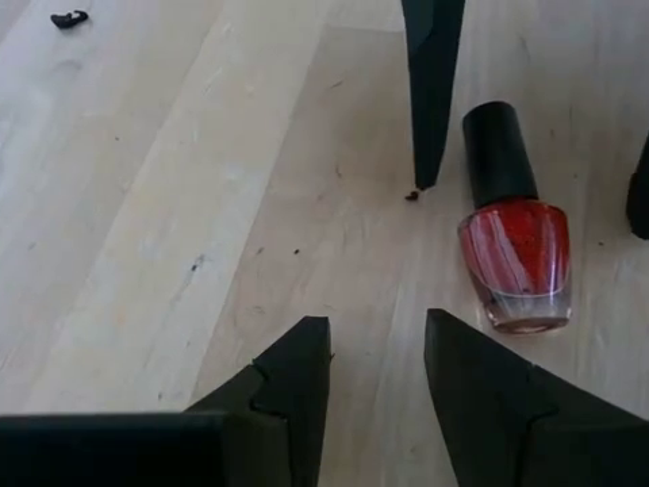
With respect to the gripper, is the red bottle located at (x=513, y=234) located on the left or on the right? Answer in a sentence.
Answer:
For alignment with the red bottle located at (x=513, y=234), the direction of travel is right.
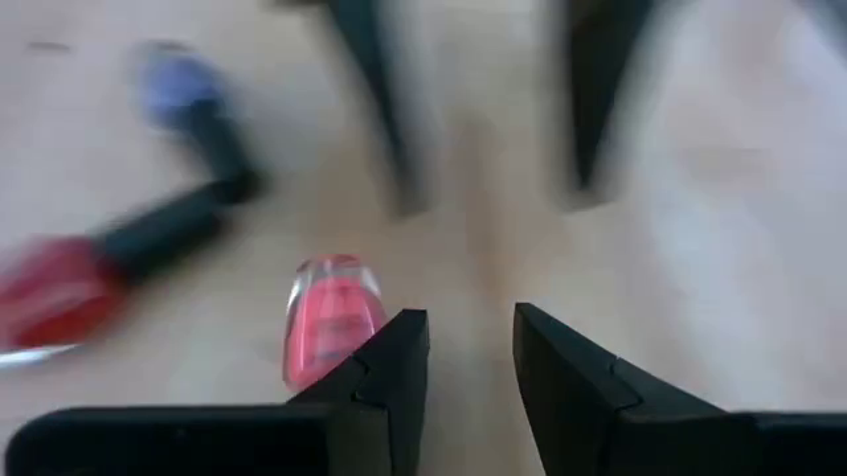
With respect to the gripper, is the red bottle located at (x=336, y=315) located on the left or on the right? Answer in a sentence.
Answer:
For alignment with the red bottle located at (x=336, y=315), the direction of travel is left.
